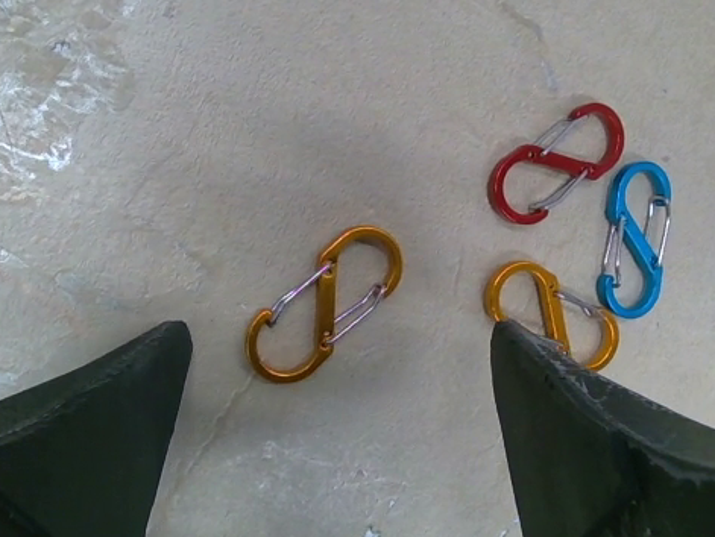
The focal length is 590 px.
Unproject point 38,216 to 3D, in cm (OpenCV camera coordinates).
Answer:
(-7.6, -1.3, 14.2)

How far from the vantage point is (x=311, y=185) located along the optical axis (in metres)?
0.161

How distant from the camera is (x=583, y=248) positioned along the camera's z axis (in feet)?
0.620

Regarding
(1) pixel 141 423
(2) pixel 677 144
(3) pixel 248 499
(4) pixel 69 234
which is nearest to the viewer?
(1) pixel 141 423

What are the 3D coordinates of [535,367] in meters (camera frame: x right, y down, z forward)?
(0.033, 0.018, 0.110)

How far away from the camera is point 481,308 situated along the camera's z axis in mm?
180

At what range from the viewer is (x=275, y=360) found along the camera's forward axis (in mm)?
163

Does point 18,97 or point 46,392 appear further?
point 18,97

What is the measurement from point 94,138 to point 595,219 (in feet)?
0.491

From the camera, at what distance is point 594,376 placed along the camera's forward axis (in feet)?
0.344

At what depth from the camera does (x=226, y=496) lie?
163 millimetres

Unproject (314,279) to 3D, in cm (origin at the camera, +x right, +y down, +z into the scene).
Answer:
(-1.1, 0.3, 16.2)

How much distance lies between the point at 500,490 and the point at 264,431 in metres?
0.079

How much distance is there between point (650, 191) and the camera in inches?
7.64

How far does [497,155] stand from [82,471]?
135 millimetres

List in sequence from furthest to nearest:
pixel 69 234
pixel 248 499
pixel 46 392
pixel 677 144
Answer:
pixel 677 144 > pixel 248 499 > pixel 69 234 > pixel 46 392

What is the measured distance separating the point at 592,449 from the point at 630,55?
15.2cm

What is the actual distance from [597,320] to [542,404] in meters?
0.099

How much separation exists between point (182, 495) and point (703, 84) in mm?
211

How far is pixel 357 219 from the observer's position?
16.5cm

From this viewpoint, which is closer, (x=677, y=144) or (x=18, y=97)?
(x=18, y=97)

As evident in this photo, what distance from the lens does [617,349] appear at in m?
0.190

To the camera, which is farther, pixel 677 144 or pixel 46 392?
pixel 677 144
